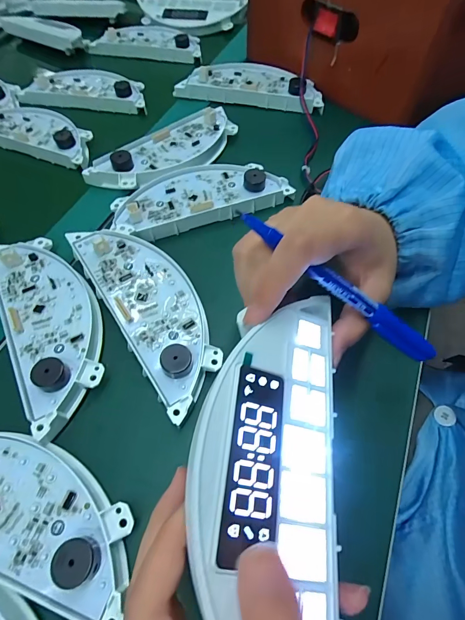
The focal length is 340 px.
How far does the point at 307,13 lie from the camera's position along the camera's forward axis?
0.38 metres

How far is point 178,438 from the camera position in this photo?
225 mm

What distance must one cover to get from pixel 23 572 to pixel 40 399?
9.3cm

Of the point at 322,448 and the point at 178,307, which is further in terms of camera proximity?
the point at 178,307

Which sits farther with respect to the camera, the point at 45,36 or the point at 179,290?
the point at 45,36

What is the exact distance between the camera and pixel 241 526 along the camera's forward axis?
0.12 meters

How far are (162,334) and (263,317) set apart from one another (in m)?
0.10

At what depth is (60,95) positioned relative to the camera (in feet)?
1.49

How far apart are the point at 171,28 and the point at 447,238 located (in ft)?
1.89

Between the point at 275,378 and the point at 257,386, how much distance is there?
0.01 metres

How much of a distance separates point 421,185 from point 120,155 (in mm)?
270

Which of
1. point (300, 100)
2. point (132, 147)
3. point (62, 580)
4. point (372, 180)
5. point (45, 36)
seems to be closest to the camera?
point (62, 580)

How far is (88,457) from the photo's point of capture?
8.86 inches

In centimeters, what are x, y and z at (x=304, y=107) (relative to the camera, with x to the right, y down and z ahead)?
(8.8, -24.5, 41.1)

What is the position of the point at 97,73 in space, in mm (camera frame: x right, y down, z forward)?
(-189, -331, 475)

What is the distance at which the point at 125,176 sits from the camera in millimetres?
333

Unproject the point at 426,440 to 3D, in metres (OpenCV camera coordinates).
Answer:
(0.196, 0.132, 0.343)

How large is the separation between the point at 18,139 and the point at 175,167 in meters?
0.21

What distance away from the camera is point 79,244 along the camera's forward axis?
28.2cm

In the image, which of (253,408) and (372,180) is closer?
(253,408)

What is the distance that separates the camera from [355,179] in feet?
0.85

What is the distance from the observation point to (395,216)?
223mm

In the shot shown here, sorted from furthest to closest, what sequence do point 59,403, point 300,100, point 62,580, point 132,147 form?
1. point 300,100
2. point 132,147
3. point 59,403
4. point 62,580
